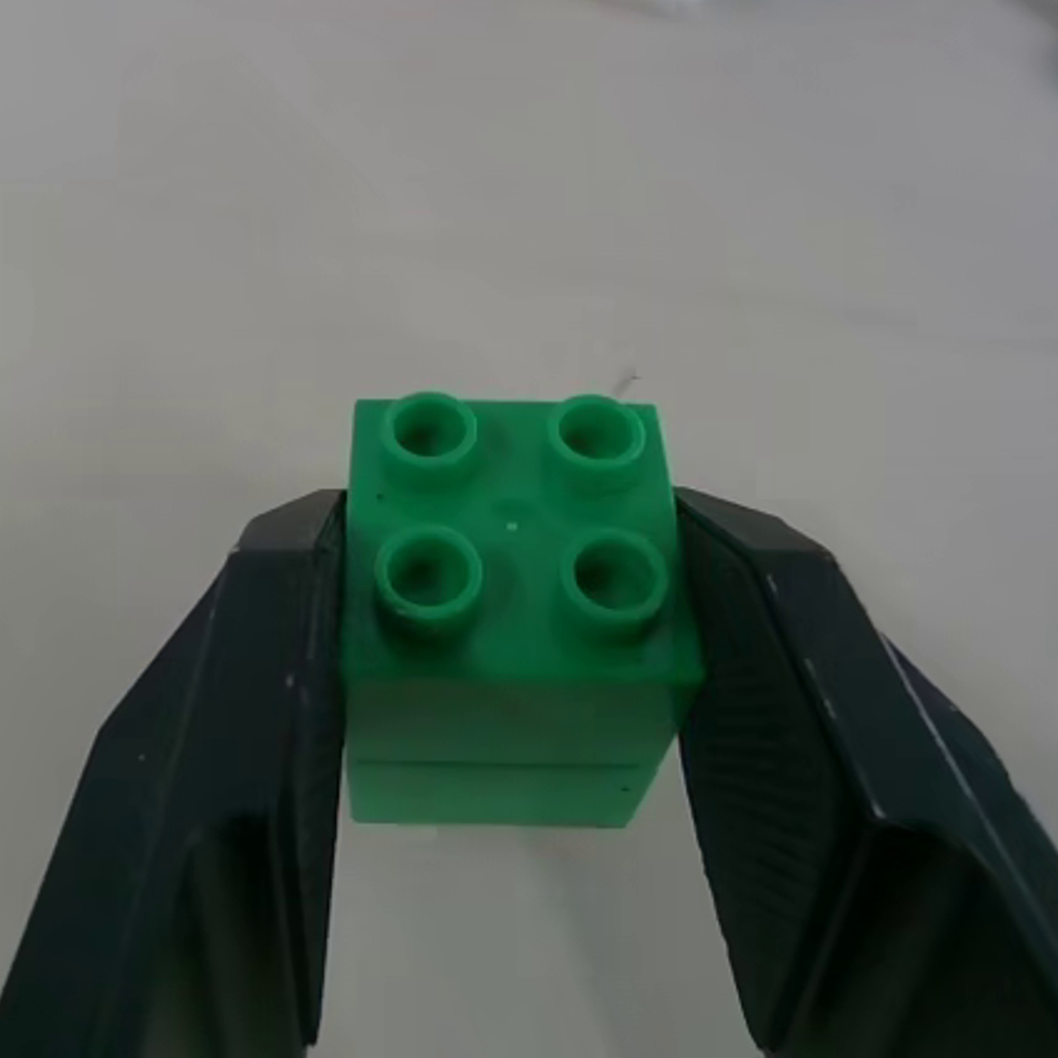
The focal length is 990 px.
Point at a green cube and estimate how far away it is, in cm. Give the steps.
Pixel: (512, 587)
Edge pixels: (519, 823), (526, 401)
Size in pixels = sqrt((526 - 519)^2 + (823 - 401)^2) = 422 px
Real size: about 4.0 cm
Distance from the camera = focal length * real size / size in pixels = 990 * 4.0 / 422 = 9.4 cm
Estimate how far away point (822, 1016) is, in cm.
6.6
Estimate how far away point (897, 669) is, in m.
0.065
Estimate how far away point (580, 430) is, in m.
0.095
